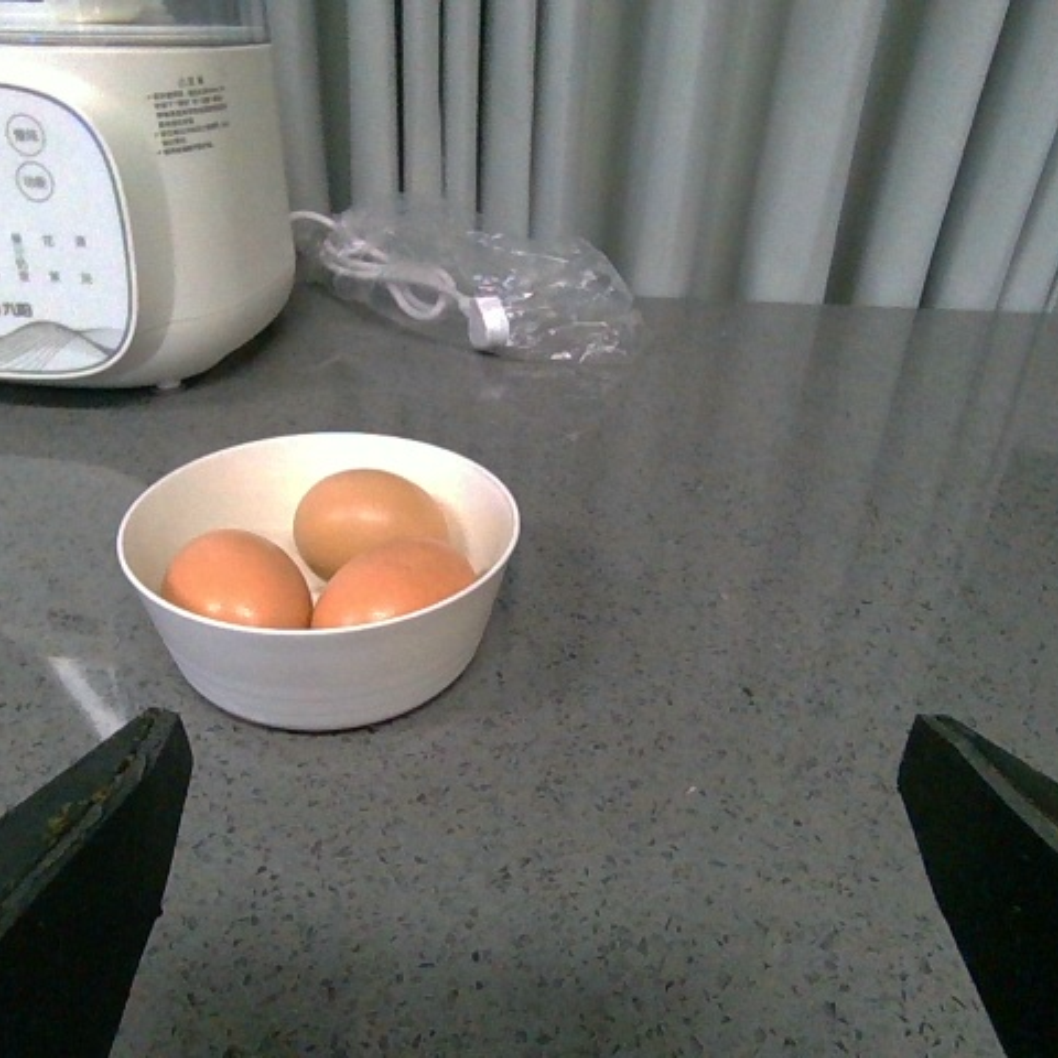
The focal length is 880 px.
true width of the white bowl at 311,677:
10.3 cm.
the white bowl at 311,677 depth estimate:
22.8 cm.
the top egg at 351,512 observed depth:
28.2 cm.
